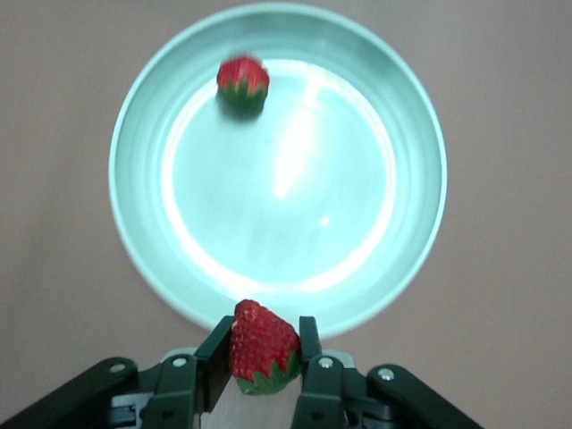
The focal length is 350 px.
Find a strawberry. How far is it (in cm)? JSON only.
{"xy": [264, 341], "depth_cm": 12.9}
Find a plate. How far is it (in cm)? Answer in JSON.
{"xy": [300, 207], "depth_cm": 22.3}
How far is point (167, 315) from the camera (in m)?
0.218
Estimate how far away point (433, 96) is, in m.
0.239
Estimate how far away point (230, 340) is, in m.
0.142
